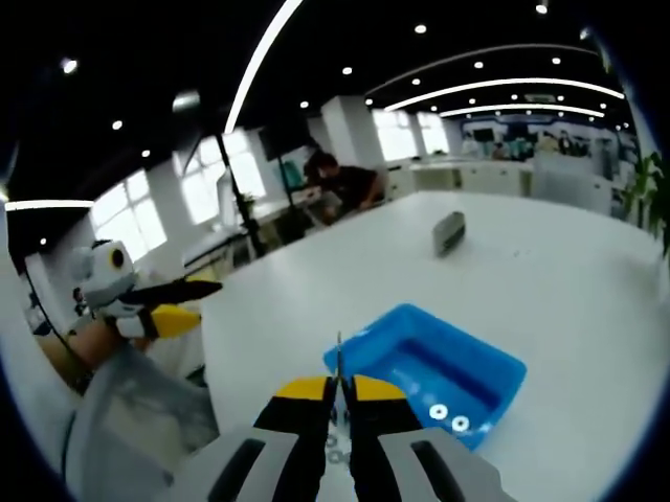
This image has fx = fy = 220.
real distance pixel (260, 256) to pixel (315, 194) - 60.0in.
depth to pixel (317, 261) - 23.4in.
pixel (154, 209) z-depth - 114.9in.
